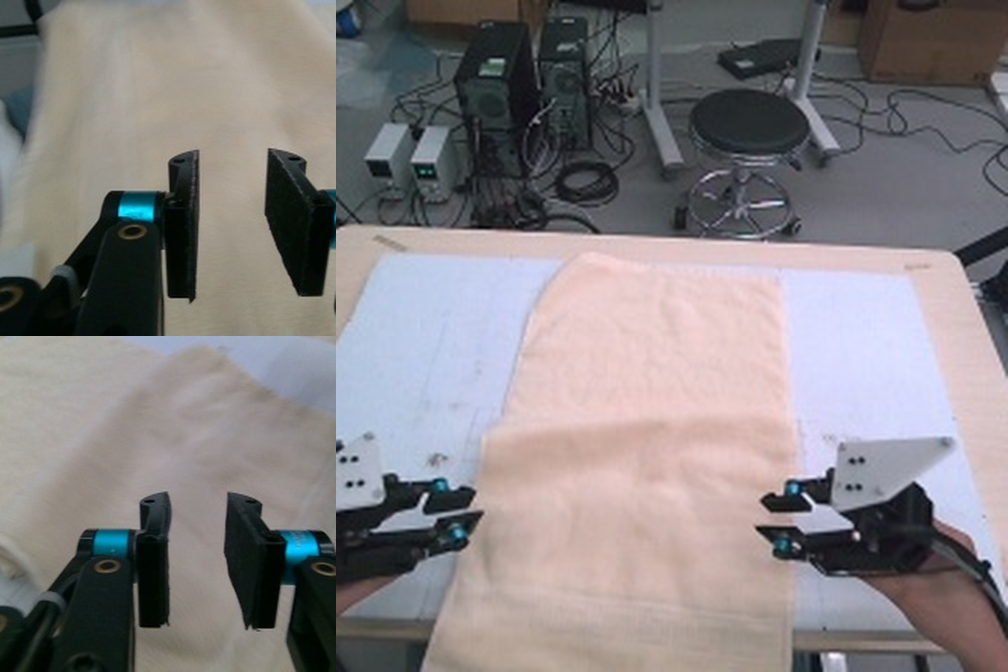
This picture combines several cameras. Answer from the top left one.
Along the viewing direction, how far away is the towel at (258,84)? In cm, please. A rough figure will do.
30 cm.
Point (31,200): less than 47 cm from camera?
Yes.
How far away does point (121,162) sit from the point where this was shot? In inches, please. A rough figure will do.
10 in.
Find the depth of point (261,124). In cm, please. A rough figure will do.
28 cm.
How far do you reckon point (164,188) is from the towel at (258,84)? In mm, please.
142 mm.
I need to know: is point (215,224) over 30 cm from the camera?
No.
